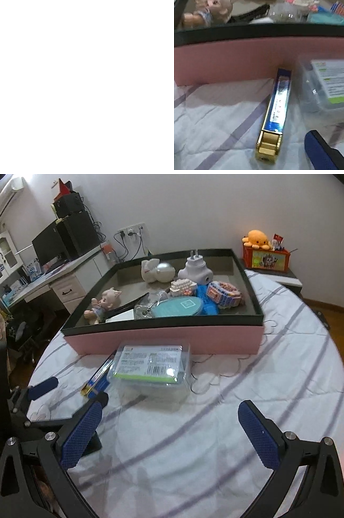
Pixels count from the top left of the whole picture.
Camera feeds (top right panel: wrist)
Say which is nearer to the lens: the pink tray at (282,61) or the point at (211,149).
point at (211,149)
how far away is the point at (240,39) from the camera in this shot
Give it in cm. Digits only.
12.0
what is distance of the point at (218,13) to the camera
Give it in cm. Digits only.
17.8
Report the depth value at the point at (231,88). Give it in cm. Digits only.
14.6
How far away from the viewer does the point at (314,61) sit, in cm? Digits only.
13.4
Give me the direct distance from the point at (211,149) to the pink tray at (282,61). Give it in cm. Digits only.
9.2
